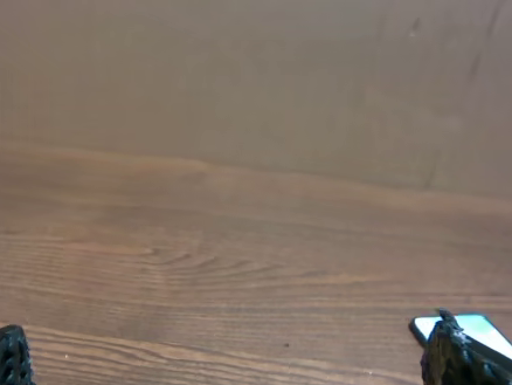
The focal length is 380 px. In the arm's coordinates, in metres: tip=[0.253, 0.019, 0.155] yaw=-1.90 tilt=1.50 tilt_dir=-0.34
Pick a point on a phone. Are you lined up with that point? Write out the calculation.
Phone: at (478, 328)
Spot straight below the gripper: below the picture
Error right in the picture ≈ 0.253 m
Error up in the picture ≈ 0.173 m
Picture right, in the arm's axes = (cos(yaw), sin(yaw)) = (cos(-1.90), sin(-1.90)) = (-0.323, -0.946)
Picture up, in the arm's axes = (-sin(yaw), cos(yaw)) = (0.946, -0.323)
Move = error right × picture right + error up × picture up = 0.253 × (-0.323, -0.946) + 0.173 × (0.946, -0.323) = (0.082, -0.295) m
New position = tip + move = (0.253, 0.019) + (0.082, -0.295) = (0.335, -0.276) m
Distance to move = √(0.082² + (-0.295)²) = 0.306 m
Lined up (within 0.02 m)? 0.306 ≥ 0.02, so no
